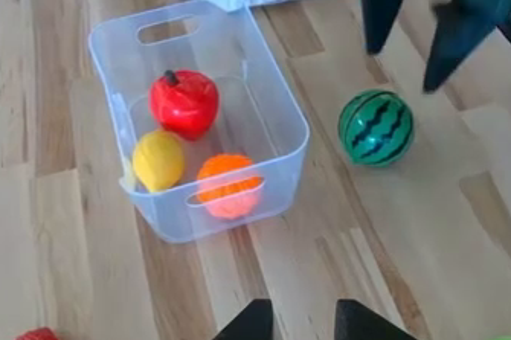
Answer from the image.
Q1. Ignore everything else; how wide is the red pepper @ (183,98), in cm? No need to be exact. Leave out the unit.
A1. 6

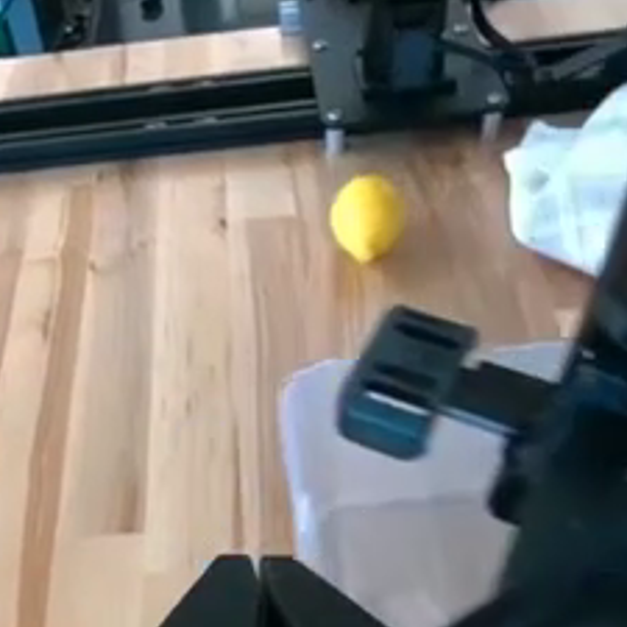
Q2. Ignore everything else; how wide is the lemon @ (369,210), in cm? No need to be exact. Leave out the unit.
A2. 4

